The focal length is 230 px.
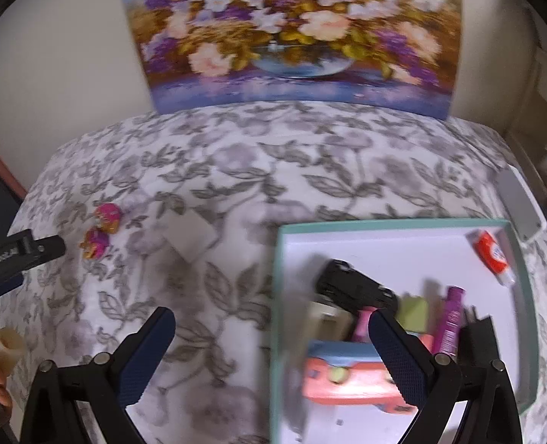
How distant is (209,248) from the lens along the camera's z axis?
235 millimetres

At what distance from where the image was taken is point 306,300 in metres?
0.193

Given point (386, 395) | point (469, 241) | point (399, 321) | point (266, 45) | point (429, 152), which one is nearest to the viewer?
point (386, 395)

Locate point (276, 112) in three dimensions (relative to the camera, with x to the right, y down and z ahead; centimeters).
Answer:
(0.5, -18.2, 35.7)

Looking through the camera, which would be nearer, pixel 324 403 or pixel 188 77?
pixel 324 403

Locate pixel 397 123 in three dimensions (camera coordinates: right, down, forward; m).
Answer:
(0.201, -0.164, 0.319)

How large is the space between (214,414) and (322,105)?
441 millimetres

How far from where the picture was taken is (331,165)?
27.7cm

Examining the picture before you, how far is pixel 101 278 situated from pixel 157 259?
0.300 ft

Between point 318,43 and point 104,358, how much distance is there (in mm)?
427

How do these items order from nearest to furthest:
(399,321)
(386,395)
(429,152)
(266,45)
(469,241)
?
(386,395), (399,321), (469,241), (429,152), (266,45)

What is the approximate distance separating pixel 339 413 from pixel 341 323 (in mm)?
81

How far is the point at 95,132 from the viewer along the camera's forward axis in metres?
0.470

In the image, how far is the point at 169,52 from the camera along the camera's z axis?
31.6cm

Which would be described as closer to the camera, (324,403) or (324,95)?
(324,403)

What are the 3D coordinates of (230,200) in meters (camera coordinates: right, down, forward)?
(-0.049, -0.025, 0.264)

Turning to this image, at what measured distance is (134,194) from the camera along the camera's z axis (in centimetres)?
28.1

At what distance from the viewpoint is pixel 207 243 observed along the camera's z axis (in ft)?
0.781

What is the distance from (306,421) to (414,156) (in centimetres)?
33.2

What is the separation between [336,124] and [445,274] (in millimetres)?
251

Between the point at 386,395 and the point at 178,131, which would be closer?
the point at 386,395

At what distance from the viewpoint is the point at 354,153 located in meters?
0.286

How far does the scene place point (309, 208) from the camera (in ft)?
0.811
